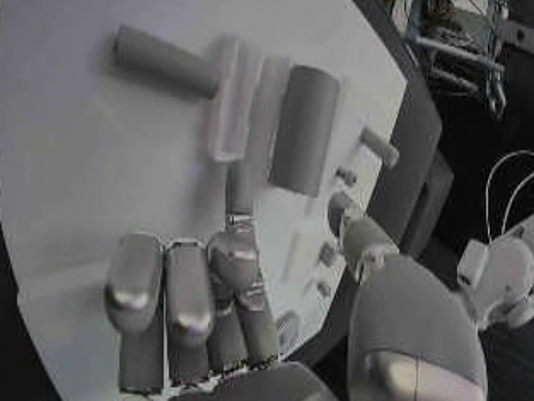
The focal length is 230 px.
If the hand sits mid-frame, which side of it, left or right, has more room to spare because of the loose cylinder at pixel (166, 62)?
right
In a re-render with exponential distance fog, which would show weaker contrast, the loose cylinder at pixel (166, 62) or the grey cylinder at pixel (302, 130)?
the grey cylinder
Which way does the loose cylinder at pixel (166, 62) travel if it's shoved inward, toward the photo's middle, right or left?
right
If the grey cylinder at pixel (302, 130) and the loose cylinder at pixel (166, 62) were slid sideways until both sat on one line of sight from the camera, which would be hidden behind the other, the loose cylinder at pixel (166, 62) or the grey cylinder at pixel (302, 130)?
the grey cylinder
